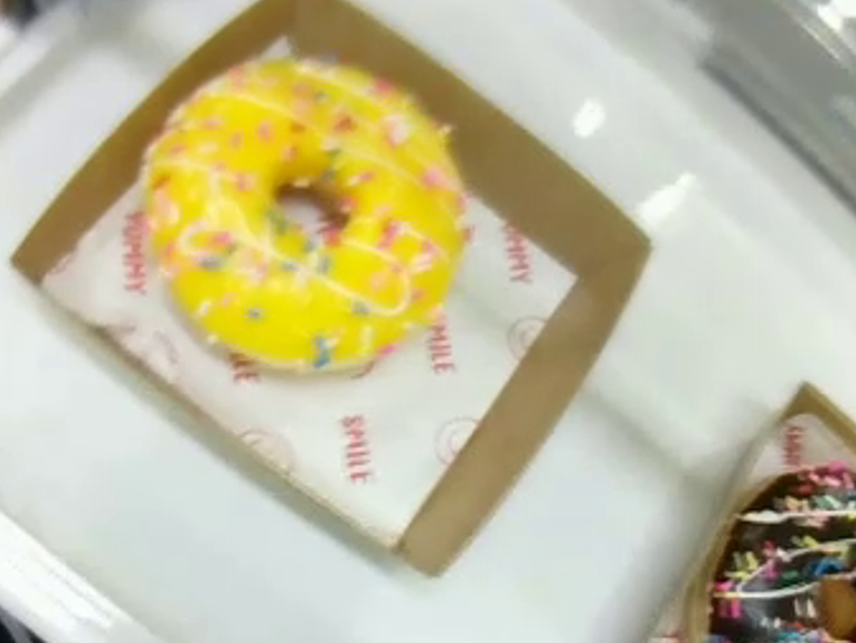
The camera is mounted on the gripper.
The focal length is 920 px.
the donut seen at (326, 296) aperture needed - 90 mm
